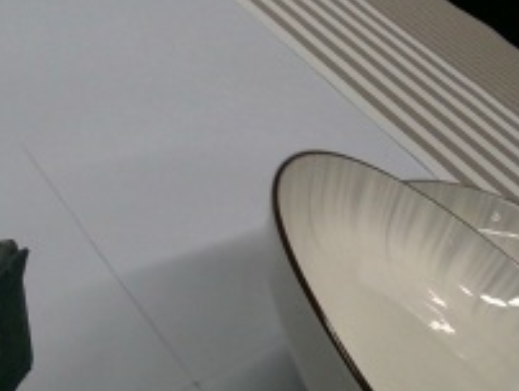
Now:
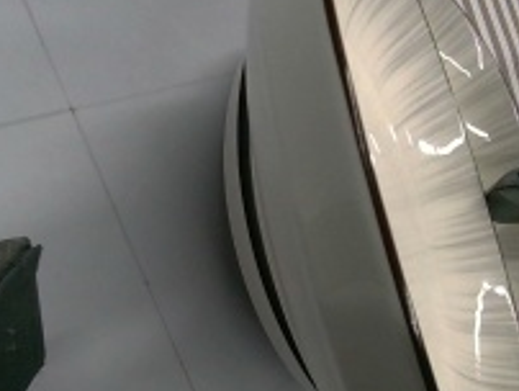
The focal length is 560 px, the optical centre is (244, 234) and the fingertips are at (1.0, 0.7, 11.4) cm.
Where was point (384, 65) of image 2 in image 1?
[438, 259]
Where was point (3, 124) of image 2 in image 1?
out of view
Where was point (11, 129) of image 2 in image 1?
out of view
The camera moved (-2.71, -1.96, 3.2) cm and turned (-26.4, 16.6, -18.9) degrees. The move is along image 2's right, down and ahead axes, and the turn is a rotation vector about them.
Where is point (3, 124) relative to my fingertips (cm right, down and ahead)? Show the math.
In image 1: out of view, so can't triangulate
Estimated depth ≈ 13.8 cm
Right of the camera = (x - centre x) × depth / focal length = (3 - 244) × 13.8 / 560 = -5.9 cm
Down from the camera = (y - centre y) × depth / focal length = (124 - 234) × 13.8 / 560 = -2.7 cm
Offset = (right, down, depth) - fingertips = (-5.9, -2.7, 13.8) - (1.0, 0.7, 11.4) = (-6.9, -3.4, 2.4) cm
Would the fingertips close on that exact spot? no
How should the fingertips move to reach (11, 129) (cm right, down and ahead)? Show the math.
In image 1: out of view, so can't triangulate
Estimated depth ≈ 13.9 cm
Right of the camera = (x - centre x) × depth / focal length = (11 - 244) × 13.9 / 560 = -5.8 cm
Down from the camera = (y - centre y) × depth / focal length = (129 - 234) × 13.9 / 560 = -2.6 cm
Offset = (right, down, depth) - fingertips = (-5.8, -2.6, 13.9) - (1.0, 0.7, 11.4) = (-6.8, -3.3, 2.5) cm
Would the fingertips close on that exact spot? no
